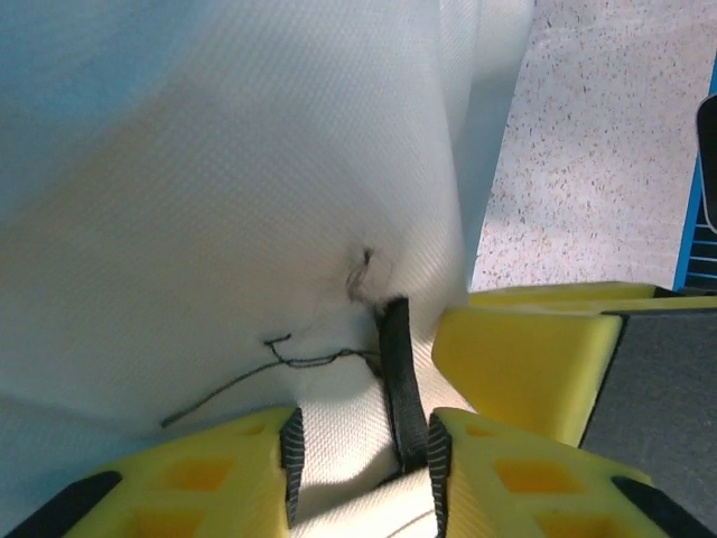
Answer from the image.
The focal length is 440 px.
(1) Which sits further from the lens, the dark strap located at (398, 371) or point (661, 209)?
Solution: Point (661, 209) is the farther one.
